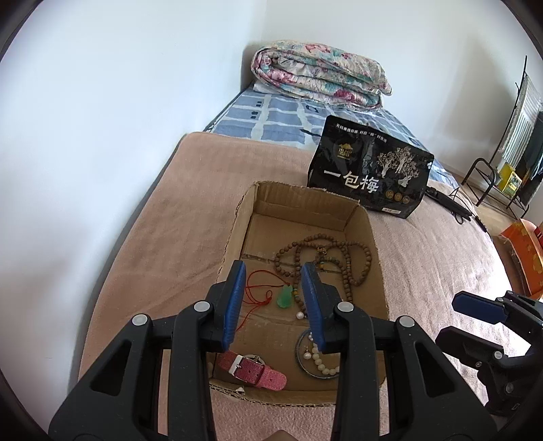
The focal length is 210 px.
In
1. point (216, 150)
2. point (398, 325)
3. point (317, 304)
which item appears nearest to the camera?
point (398, 325)

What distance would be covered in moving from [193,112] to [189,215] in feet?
1.07

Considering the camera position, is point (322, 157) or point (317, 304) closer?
point (317, 304)

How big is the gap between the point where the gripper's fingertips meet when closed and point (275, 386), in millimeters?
110

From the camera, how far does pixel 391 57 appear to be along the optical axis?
1.02m

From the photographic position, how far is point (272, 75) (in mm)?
845

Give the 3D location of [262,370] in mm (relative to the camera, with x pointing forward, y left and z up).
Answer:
(132, 8, -124)

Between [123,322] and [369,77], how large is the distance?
121.0cm

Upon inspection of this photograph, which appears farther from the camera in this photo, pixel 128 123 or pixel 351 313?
pixel 128 123

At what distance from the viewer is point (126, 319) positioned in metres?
0.18

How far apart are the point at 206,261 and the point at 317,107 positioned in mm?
886

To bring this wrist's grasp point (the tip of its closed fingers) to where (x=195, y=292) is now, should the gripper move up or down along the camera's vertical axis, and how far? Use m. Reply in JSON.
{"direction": "down", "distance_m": 0.060}

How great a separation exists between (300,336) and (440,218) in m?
0.47

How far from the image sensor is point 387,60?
3.452 ft

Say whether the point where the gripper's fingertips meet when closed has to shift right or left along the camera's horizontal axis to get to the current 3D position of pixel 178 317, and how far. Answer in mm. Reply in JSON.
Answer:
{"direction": "left", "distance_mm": 37}

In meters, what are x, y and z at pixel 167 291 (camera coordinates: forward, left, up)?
(0.219, 0.127, -0.095)

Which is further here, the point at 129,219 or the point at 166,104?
the point at 166,104

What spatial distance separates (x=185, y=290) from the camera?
22.6 cm

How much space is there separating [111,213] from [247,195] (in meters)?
0.21

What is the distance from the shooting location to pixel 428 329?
21.4 cm

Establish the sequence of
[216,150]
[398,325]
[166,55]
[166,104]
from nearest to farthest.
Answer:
1. [398,325]
2. [166,55]
3. [166,104]
4. [216,150]

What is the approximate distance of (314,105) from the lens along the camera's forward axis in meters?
0.90

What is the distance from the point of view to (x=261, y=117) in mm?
682

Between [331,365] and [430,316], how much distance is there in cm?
19.1

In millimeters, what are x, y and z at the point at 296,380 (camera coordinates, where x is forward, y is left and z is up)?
(168, -26, -177)

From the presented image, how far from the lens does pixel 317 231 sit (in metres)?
0.32

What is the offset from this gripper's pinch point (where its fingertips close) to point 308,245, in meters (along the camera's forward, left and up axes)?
(0.158, -0.051, -0.010)
